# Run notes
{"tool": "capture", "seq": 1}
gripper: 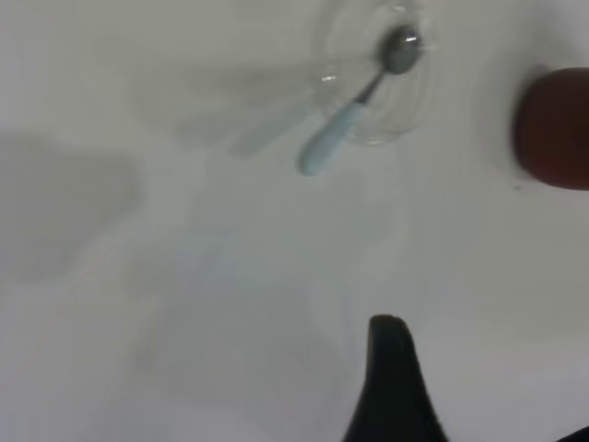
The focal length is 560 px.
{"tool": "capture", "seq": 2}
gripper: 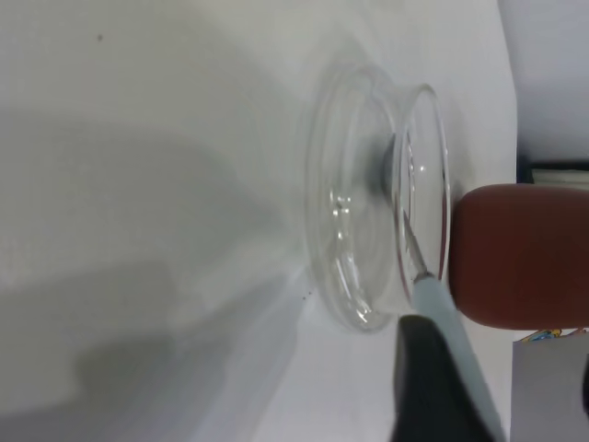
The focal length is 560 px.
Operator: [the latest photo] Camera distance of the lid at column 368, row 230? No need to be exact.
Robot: 8 inches
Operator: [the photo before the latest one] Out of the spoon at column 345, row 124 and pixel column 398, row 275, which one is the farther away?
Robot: Pixel column 398, row 275
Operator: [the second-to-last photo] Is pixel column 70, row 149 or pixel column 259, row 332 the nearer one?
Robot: Pixel column 70, row 149
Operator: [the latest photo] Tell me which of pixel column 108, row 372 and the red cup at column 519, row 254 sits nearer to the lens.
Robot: Pixel column 108, row 372
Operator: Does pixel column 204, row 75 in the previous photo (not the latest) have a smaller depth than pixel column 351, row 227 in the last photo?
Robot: No
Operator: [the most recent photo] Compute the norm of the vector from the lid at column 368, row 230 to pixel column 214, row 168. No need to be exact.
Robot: 4 inches
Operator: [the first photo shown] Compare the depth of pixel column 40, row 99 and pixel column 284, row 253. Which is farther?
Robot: Pixel column 284, row 253
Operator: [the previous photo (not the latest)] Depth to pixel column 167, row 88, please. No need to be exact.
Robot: 10 inches
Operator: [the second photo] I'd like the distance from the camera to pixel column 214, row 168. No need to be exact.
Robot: 5 inches
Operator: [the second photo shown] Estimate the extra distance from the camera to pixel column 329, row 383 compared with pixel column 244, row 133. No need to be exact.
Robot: 2 inches
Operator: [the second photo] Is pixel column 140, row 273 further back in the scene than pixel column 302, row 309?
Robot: No
